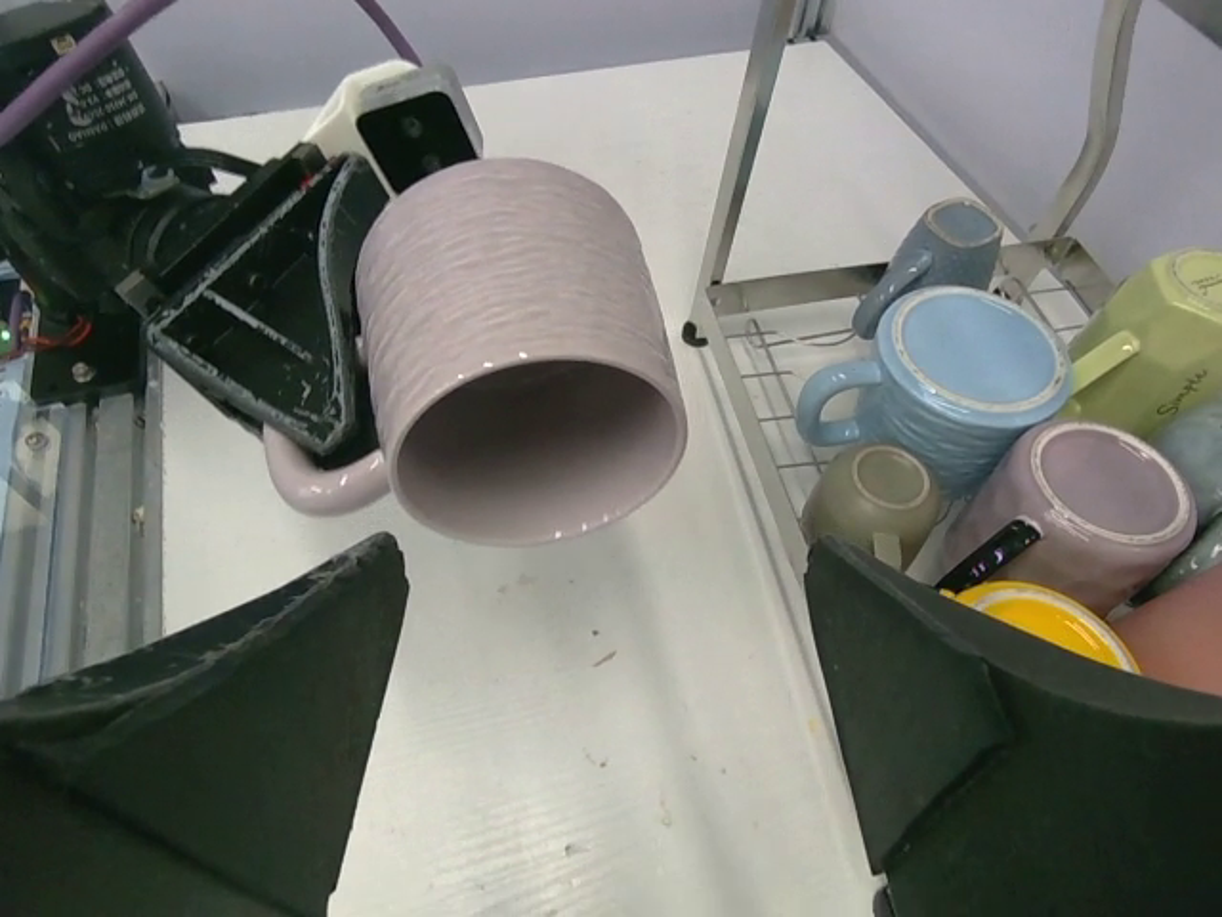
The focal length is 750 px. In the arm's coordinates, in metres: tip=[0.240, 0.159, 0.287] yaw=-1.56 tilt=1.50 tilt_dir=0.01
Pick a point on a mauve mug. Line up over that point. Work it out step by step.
Mauve mug: pixel (524, 386)
Going straight down, the gripper lands at: (584, 811)
Gap right in the picture ≈ -0.028 m
Gap up in the picture ≈ 0.109 m
Picture right, in the arm's axes = (cos(yaw), sin(yaw)) = (cos(-1.56), sin(-1.56)) = (0.011, -1.000)
Picture up, in the arm's axes = (-sin(yaw), cos(yaw)) = (1.000, 0.011)
Move = gap right × picture right + gap up × picture up = -0.028 × (0.011, -1.000) + 0.109 × (1.000, 0.011) = (0.109, 0.029) m
Goal = tip + move = (0.240, 0.159) + (0.109, 0.029) = (0.349, 0.188) m
Length of the move = √(0.109² + 0.029²) = 0.113 m
Already lined up (within 0.02 m)? 0.113 ≥ 0.02, so no
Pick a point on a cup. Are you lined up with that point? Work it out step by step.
Cup: pixel (1104, 505)
Going straight down, the gripper lands at: (584, 811)
Gap right in the picture ≈ 0.231 m
Gap up in the picture ≈ 0.107 m
Picture right, in the arm's axes = (cos(yaw), sin(yaw)) = (cos(-1.56), sin(-1.56)) = (0.011, -1.000)
Picture up, in the arm's axes = (-sin(yaw), cos(yaw)) = (1.000, 0.011)
Move = gap right × picture right + gap up × picture up = 0.231 × (0.011, -1.000) + 0.107 × (1.000, 0.011) = (0.110, -0.230) m
Goal = tip + move = (0.240, 0.159) + (0.110, -0.230) = (0.350, -0.071) m
Length of the move = √(0.110² + (-0.230)²) = 0.255 m
Lined up (within 0.02 m)? 0.255 ≥ 0.02, so no
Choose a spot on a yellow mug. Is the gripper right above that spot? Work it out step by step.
Yellow mug: pixel (1051, 616)
Going straight down, the gripper lands at: (584, 811)
Gap right in the picture ≈ 0.186 m
Gap up in the picture ≈ 0.050 m
Picture right, in the arm's axes = (cos(yaw), sin(yaw)) = (cos(-1.56), sin(-1.56)) = (0.011, -1.000)
Picture up, in the arm's axes = (-sin(yaw), cos(yaw)) = (1.000, 0.011)
Move = gap right × picture right + gap up × picture up = 0.186 × (0.011, -1.000) + 0.050 × (1.000, 0.011) = (0.052, -0.185) m
Goal = tip + move = (0.240, 0.159) + (0.052, -0.185) = (0.292, -0.026) m
Length of the move = √(0.052² + (-0.185)²) = 0.192 m
Lined up (within 0.02 m)? 0.192 ≥ 0.02, so no
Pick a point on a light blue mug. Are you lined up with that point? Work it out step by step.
Light blue mug: pixel (965, 371)
Going straight down, the gripper lands at: (584, 811)
Gap right in the picture ≈ 0.190 m
Gap up in the picture ≈ 0.188 m
Picture right, in the arm's axes = (cos(yaw), sin(yaw)) = (cos(-1.56), sin(-1.56)) = (0.011, -1.000)
Picture up, in the arm's axes = (-sin(yaw), cos(yaw)) = (1.000, 0.011)
Move = gap right × picture right + gap up × picture up = 0.190 × (0.011, -1.000) + 0.188 × (1.000, 0.011) = (0.190, -0.188) m
Goal = tip + move = (0.240, 0.159) + (0.190, -0.188) = (0.430, -0.029) m
Length of the move = √(0.190² + (-0.188)²) = 0.267 m
Lined up (within 0.02 m)? 0.267 ≥ 0.02, so no
